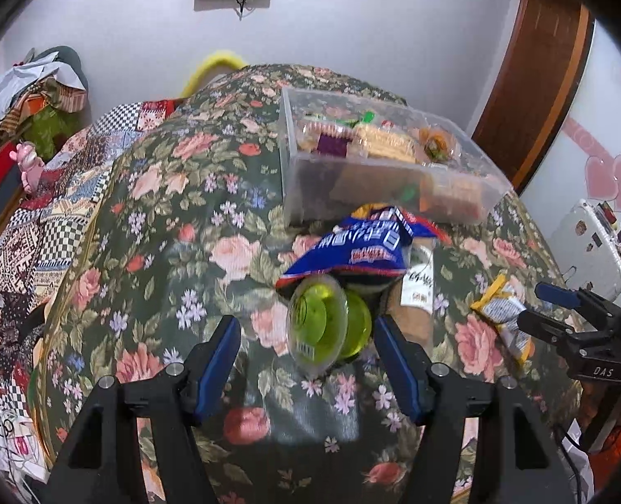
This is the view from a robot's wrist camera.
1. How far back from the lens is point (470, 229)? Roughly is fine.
27 cm.
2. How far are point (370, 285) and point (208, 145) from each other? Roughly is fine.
25 cm.
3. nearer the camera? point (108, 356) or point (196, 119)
Point (108, 356).
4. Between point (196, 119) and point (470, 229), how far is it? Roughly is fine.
51 cm.
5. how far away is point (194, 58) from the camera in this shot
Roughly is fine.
100 cm.
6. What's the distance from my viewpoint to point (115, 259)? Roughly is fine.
20 cm.
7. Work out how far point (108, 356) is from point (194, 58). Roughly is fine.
153 cm.
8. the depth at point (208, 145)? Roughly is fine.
27 cm.
